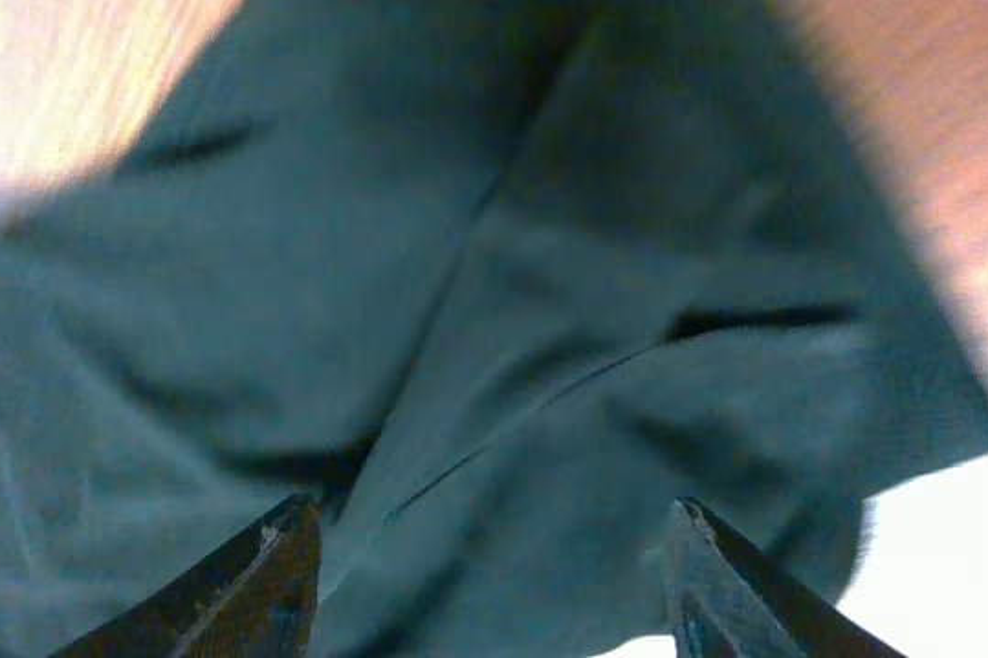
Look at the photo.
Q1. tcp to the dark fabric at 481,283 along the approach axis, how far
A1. 10.5 cm

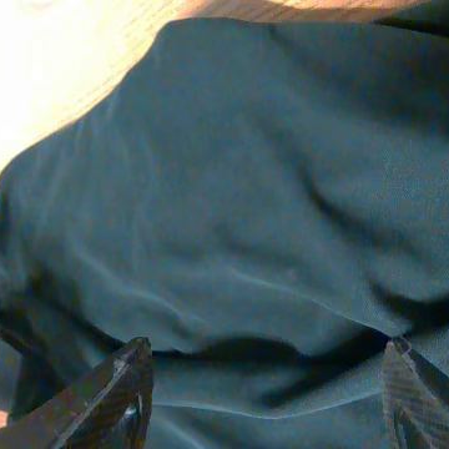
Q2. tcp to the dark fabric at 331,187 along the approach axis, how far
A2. 11.2 cm

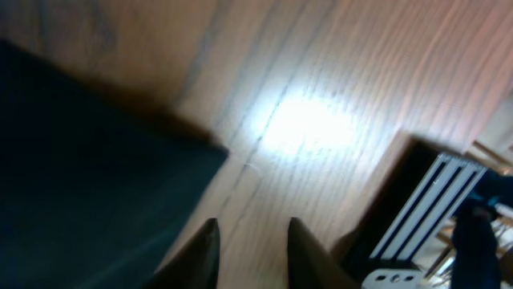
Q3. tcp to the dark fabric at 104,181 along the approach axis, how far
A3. 4.2 cm

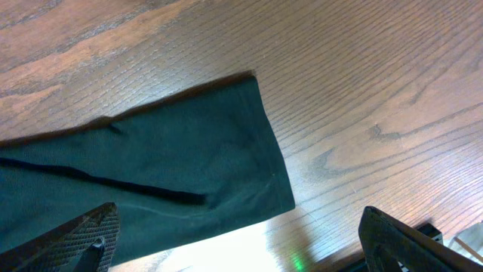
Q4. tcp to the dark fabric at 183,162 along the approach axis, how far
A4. 13.3 cm

